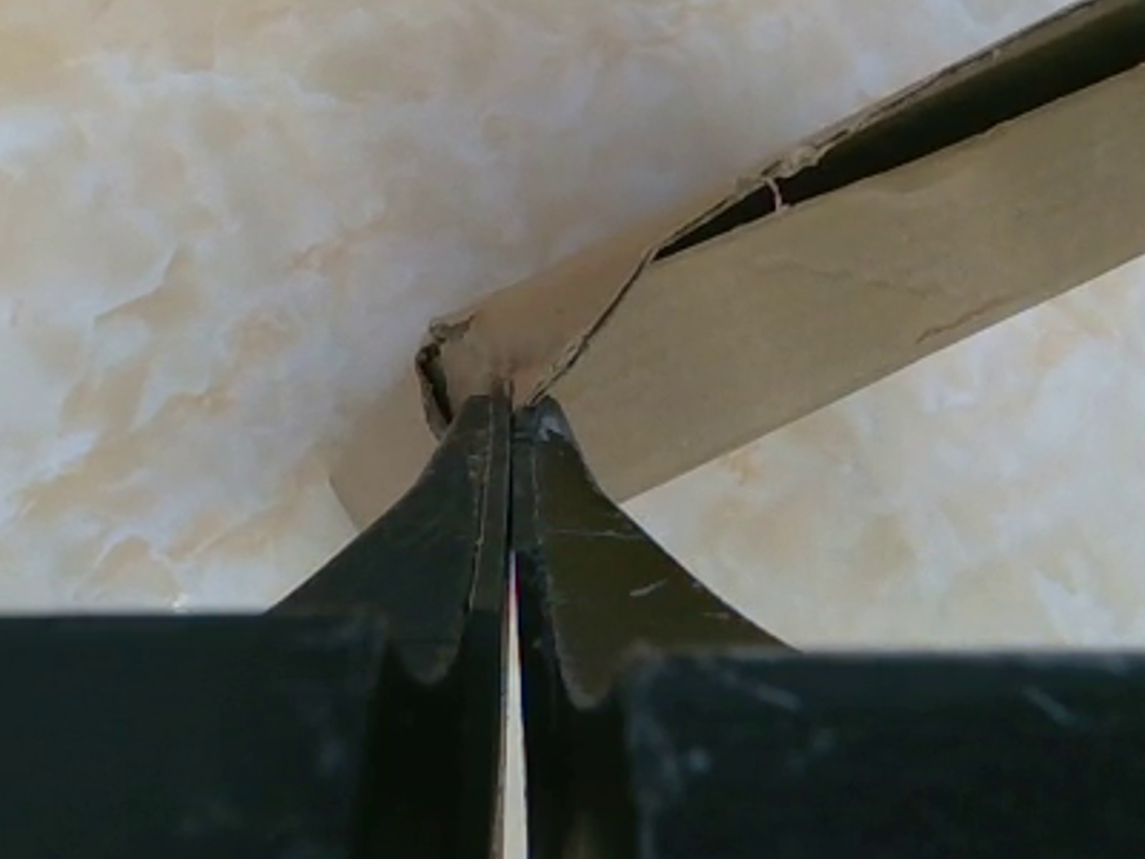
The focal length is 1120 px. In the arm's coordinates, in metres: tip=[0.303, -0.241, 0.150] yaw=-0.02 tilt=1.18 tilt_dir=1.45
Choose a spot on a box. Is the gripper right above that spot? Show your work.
Box: pixel (951, 241)
Spot straight below the gripper: (385, 517)
Offset right in the image: about 0.069 m
Offset up in the image: about 0.031 m
Image right, in the arm's axes = (cos(yaw), sin(yaw)) = (cos(-0.02), sin(-0.02)) = (1.000, -0.020)
Image up, in the arm's axes = (-sin(yaw), cos(yaw)) = (0.020, 1.000)
Move = offset right * image right + offset up * image up = 0.069 * (1.000, -0.020) + 0.031 * (0.020, 1.000) = (0.070, 0.030) m
New position = tip + move = (0.303, -0.241) + (0.070, 0.030) = (0.373, -0.211) m
Length of the move = sqrt(0.070^2 + 0.030^2) = 0.076 m
Lined up (within 0.02 m)? 0.076 >= 0.02, so no
